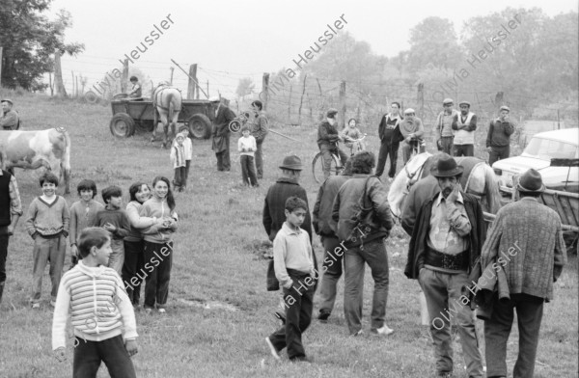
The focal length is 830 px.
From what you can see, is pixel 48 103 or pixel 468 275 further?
pixel 48 103

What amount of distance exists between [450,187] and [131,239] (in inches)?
164

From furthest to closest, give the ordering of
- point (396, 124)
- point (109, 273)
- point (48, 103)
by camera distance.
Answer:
1. point (48, 103)
2. point (396, 124)
3. point (109, 273)

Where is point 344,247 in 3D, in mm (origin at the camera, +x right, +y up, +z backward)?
(613, -656, -9375)

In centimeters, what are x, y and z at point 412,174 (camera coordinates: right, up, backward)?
(156, 19, -1057)

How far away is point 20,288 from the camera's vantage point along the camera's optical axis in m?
10.7

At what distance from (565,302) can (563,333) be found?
64.1 inches

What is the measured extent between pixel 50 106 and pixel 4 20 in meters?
4.44

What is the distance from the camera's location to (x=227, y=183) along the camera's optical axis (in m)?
17.9

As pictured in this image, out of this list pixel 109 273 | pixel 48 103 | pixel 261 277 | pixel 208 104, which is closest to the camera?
pixel 109 273

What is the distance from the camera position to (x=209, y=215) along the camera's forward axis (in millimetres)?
15227

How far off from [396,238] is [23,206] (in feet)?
22.1

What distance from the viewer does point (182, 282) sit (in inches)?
452

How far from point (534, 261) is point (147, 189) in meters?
4.99

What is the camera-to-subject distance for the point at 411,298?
11211 mm

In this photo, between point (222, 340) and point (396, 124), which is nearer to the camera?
point (222, 340)

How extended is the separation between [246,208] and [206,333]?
690 cm

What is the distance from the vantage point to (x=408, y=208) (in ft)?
28.2

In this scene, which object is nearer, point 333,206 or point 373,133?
point 333,206

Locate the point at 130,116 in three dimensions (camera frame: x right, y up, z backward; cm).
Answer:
(-444, 204, -2333)

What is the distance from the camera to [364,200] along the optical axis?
29.9 feet

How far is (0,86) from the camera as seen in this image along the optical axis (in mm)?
28406

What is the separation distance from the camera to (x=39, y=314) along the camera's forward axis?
9.60 metres
